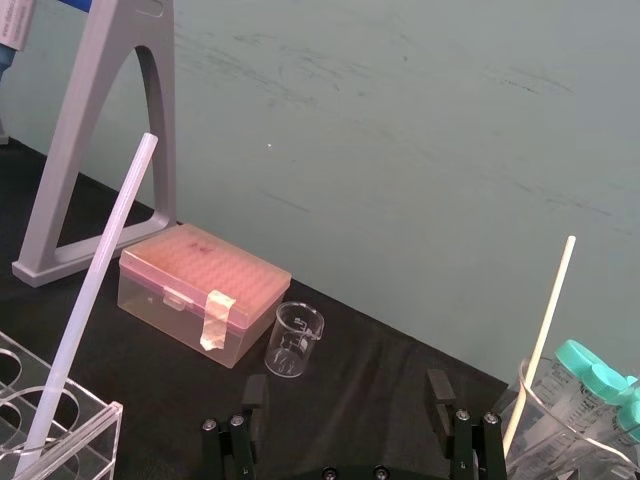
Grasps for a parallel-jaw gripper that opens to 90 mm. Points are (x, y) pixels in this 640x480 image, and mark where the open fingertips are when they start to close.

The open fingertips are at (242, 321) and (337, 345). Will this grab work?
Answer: No

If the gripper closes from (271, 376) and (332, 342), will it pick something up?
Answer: Yes

